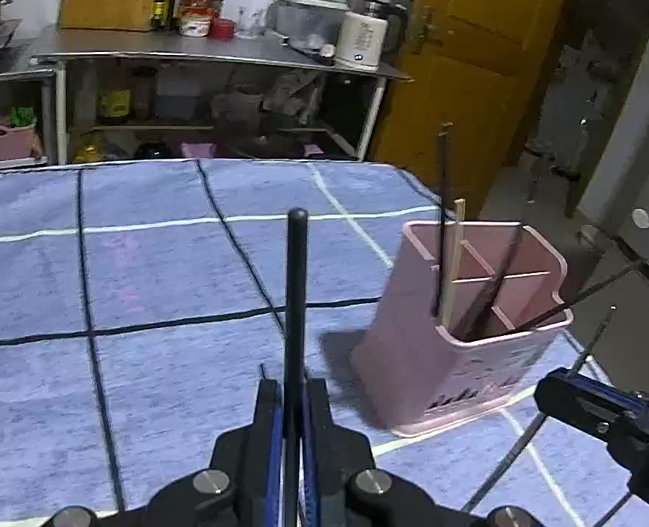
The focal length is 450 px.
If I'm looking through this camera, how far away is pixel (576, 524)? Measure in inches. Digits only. 11.7
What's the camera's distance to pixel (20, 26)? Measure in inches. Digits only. 44.1
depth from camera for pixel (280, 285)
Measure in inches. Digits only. 17.4
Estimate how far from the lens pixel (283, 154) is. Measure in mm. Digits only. 1482
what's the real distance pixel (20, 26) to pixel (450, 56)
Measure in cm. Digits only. 157.5
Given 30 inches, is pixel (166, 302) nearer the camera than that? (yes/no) yes
